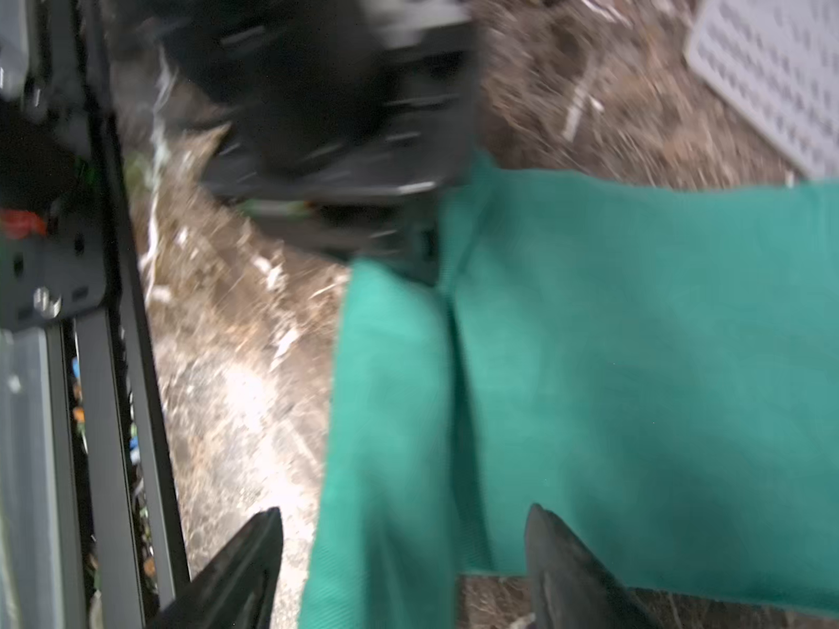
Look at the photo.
(1) What's the along-axis gap between the gripper tips and the teal cloth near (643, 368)? In centimetres, please.
Solution: 9.7 cm.
(2) How much do the fingers need to go left or right to get in line with the teal cloth? In centimetres, please.
Solution: Right: 13.0 cm.
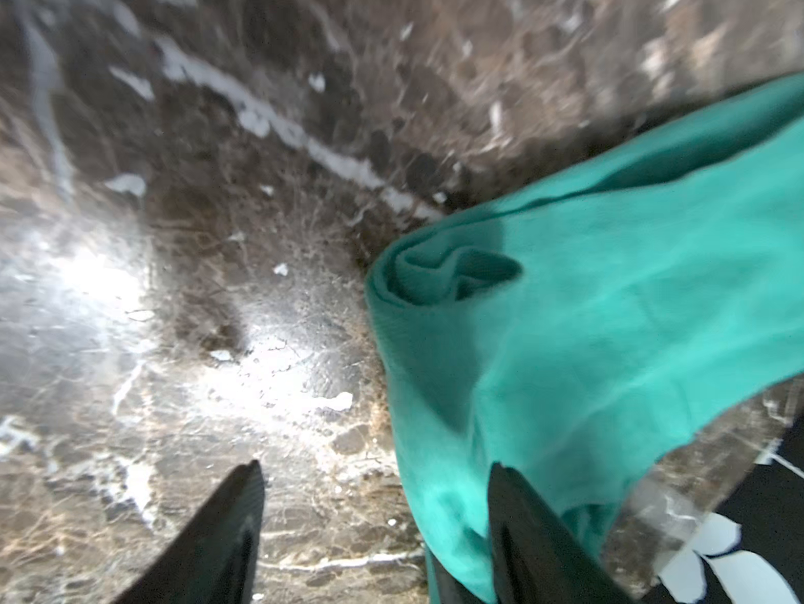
(3) What's the along-axis gap between the gripper tips and the teal cloth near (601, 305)? In centimetres, please.
Solution: 8.1 cm.
(4) How much do the fingers need to go left or right to get in line with the teal cloth? In centimetres, please.
Solution: Right: 10.3 cm.
